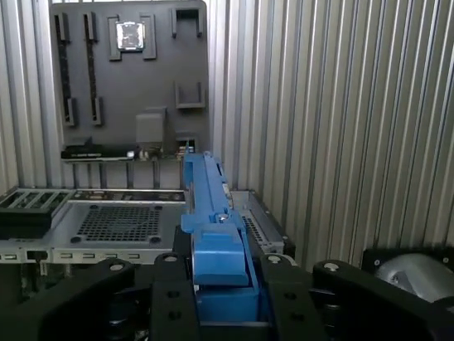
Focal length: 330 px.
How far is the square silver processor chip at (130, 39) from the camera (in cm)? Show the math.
Real size ≈ 3.5 cm
Endpoints: (130, 21), (130, 50)
Apparent size = 50 - 21 = 29 px
Depth = focal length × real size / apparent size = 330 × 3.5 / 29 = 39.8 cm
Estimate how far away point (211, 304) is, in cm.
11.0
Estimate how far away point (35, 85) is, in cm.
44.6
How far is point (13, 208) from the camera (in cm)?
35.5
